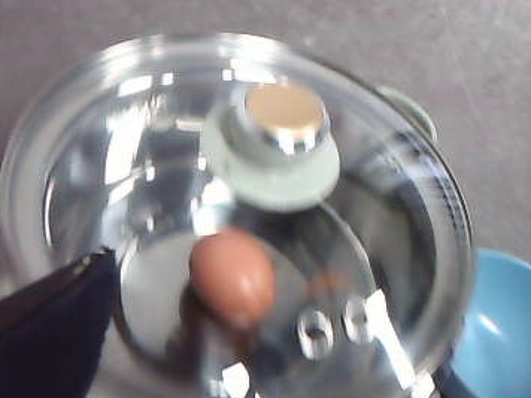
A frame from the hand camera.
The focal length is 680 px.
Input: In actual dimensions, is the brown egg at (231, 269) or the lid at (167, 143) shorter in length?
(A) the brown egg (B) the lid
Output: A
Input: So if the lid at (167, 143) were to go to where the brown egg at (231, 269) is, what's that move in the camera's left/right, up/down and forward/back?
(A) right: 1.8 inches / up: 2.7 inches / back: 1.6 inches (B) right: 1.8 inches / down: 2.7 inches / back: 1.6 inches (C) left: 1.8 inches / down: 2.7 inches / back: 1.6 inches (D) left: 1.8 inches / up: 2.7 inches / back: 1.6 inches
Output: B
